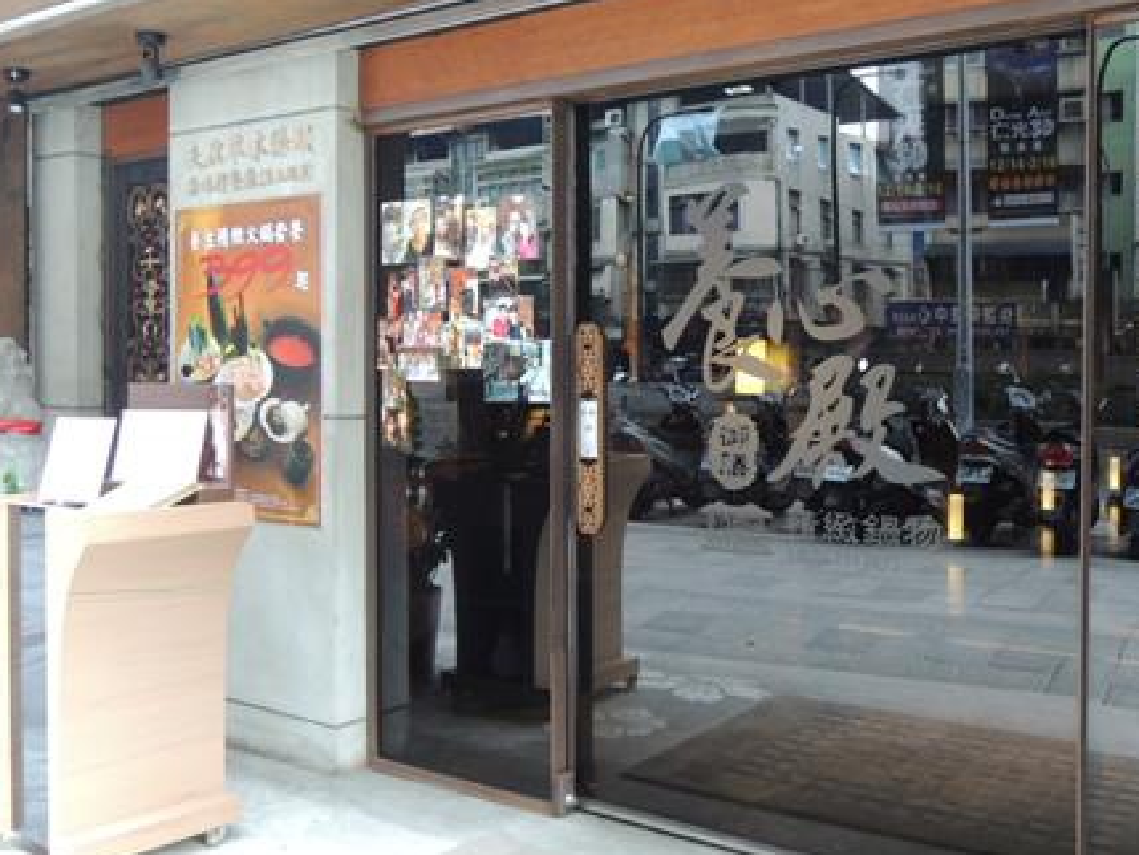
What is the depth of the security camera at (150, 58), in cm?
431.0
